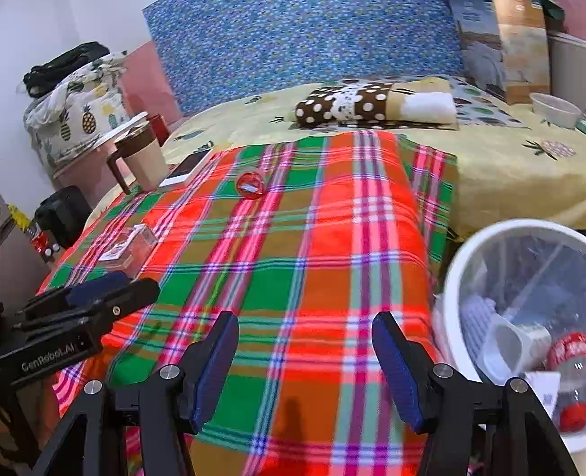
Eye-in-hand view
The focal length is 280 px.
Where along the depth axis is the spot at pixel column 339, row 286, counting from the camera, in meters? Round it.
0.23 m
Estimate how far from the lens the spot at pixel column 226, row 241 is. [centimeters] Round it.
31 cm
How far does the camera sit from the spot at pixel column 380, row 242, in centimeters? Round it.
25 cm
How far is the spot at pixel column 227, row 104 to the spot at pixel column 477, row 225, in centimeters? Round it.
133 cm
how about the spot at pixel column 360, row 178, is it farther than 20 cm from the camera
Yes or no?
yes
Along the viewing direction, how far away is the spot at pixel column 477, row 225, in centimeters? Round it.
52 cm
